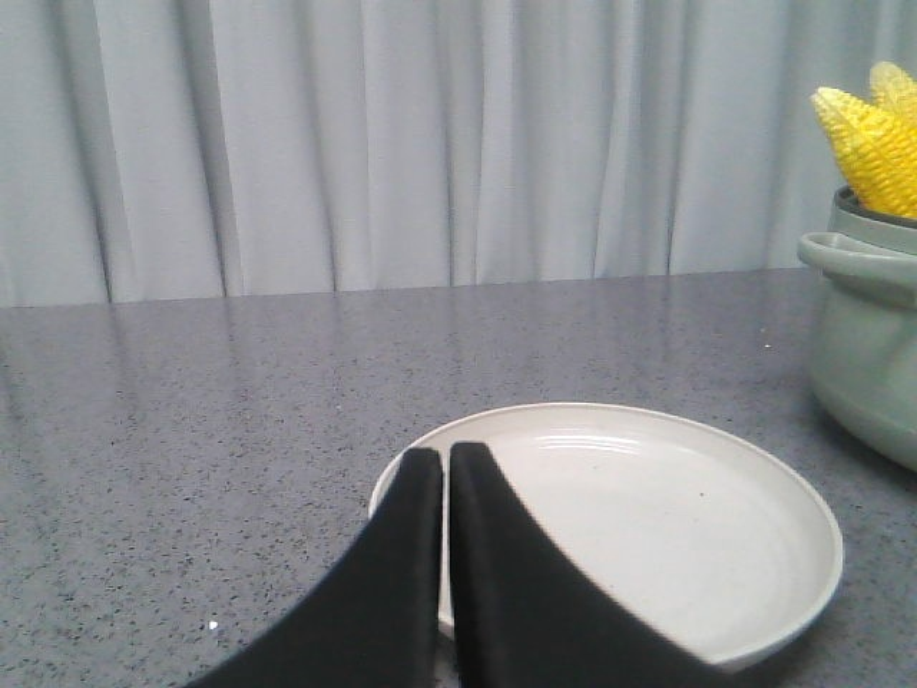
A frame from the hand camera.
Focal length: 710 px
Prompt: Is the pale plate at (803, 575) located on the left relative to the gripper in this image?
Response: no

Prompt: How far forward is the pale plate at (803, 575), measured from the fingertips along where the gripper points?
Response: Estimated 11.8 cm.

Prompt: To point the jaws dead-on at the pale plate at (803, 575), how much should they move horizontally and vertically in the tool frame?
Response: It's 14.3 cm to the right and 12.4 cm down in the gripper's frame.

